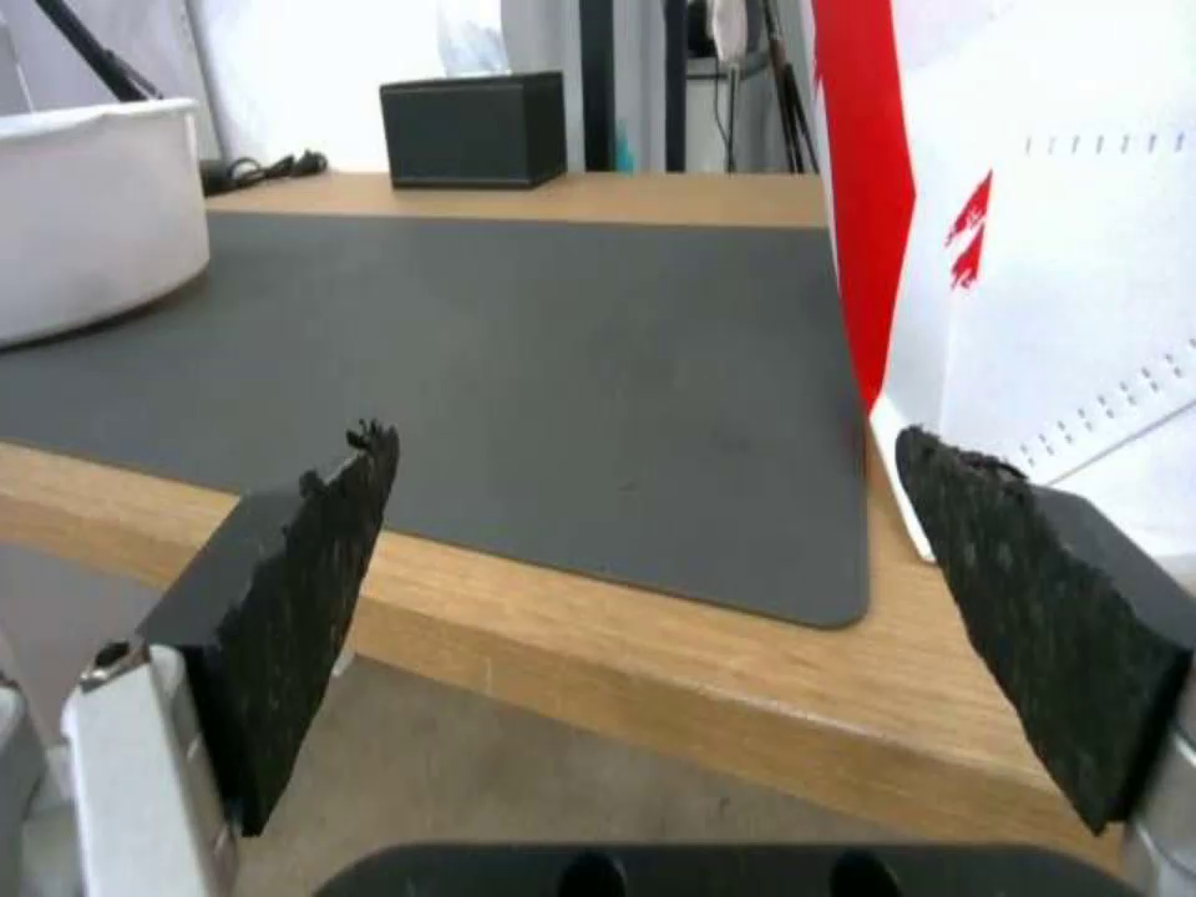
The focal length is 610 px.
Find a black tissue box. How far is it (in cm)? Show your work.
Position in the image: (459, 132)
Edges: (386, 139), (563, 128)
Size in pixels = sqrt((563 - 386)^2 + (139 - 128)^2) = 177 px
Physical size ≈ 22.7 cm
Depth = focal length * physical size / size in pixels = 610 * 22.7 / 177 = 78.2 cm
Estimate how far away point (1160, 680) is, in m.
0.072
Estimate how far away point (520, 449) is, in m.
0.259
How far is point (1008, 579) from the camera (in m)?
0.096
